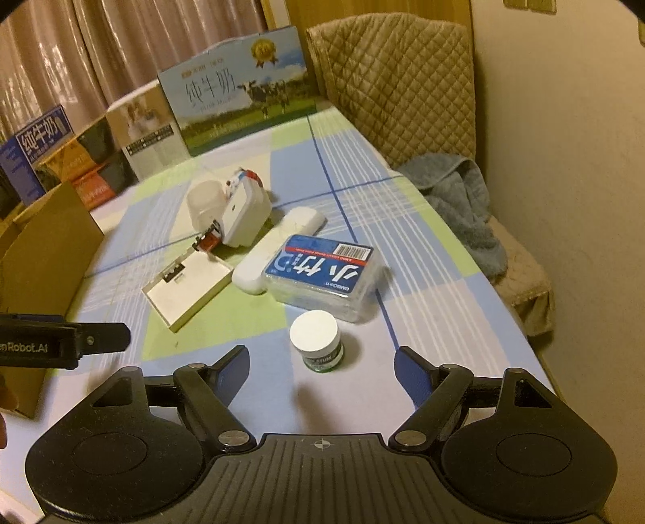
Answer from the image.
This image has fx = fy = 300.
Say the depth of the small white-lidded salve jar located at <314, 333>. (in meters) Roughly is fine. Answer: 0.19m.
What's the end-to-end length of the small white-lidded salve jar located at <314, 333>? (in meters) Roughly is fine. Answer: 0.04m.
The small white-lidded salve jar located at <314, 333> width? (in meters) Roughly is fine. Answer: 0.03m.
